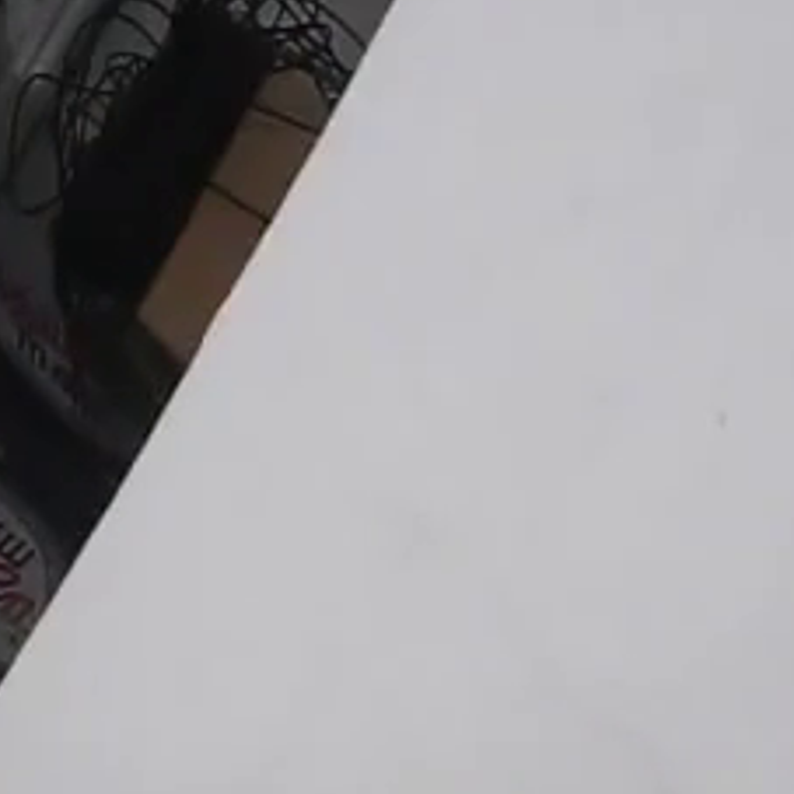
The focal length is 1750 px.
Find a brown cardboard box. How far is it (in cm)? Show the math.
Position in the image: (274, 138)
Endpoints: (158, 341), (309, 81)
Size in the image = √((309 − 158)² + (341 − 81)²) = 301 px
True size ≈ 29.7 cm
Depth = focal length × true size ÷ size in the image = 1750 × 29.7 ÷ 301 = 172.7 cm
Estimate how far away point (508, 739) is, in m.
0.488
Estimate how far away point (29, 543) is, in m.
1.694
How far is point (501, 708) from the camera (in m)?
0.494
